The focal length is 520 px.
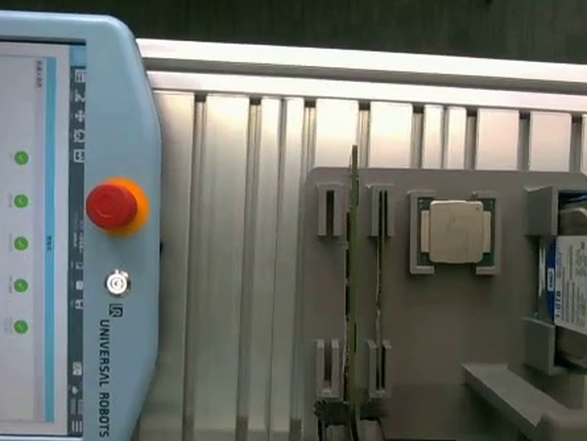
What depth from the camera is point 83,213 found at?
35.1cm

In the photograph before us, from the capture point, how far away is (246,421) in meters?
0.377

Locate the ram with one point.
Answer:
[354,197]

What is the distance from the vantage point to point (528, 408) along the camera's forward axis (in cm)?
26.9

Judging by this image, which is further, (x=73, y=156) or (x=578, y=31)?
(x=578, y=31)

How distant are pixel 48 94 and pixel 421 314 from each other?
293 mm

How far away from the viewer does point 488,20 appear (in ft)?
4.095

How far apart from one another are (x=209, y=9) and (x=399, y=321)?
1.089 metres

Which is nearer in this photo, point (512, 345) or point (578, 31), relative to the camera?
point (512, 345)

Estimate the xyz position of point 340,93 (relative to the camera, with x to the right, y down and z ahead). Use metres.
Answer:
(0.035, -0.093, 0.385)

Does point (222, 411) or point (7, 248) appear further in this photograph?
point (222, 411)

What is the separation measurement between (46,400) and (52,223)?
120 millimetres

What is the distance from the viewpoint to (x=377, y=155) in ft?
1.249

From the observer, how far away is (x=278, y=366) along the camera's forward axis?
37.7cm

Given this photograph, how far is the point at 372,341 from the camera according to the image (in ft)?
1.198

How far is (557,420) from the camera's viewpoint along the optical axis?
231 mm

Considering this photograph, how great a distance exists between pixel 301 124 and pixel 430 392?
21.7cm

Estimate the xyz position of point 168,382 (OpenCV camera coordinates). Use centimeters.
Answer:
(-9.1, 11.8, 37.8)
